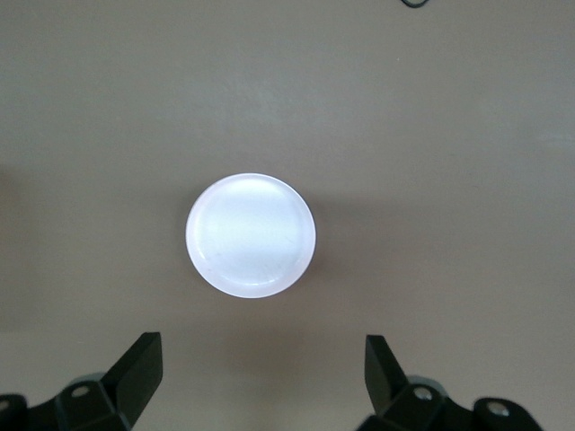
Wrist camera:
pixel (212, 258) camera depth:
52 centimeters
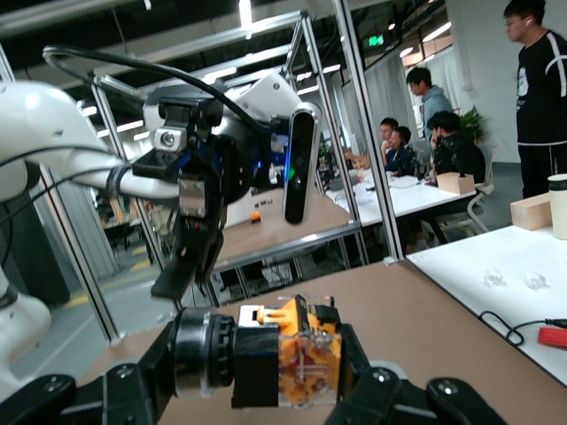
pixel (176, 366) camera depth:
13 centimeters
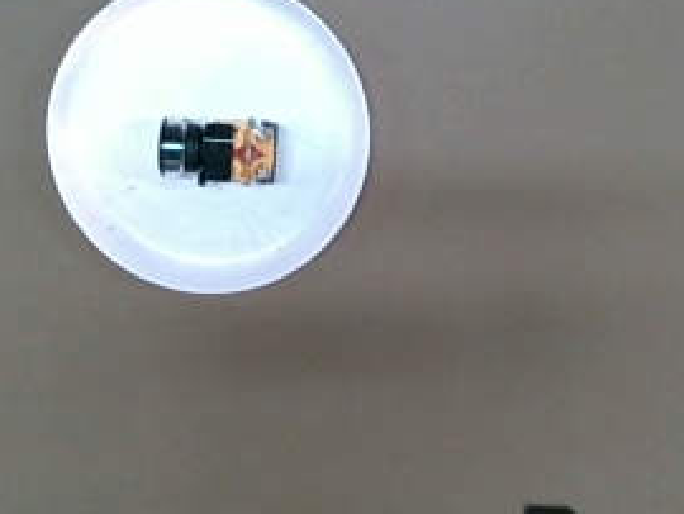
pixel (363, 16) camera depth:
56 centimeters
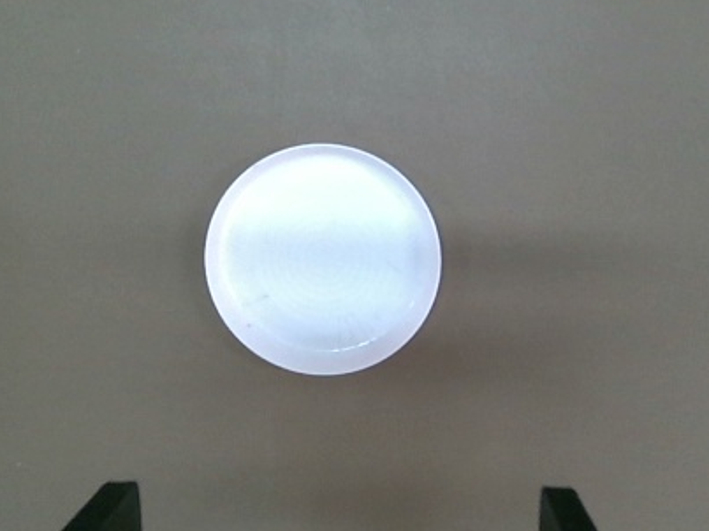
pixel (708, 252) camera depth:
54 centimeters
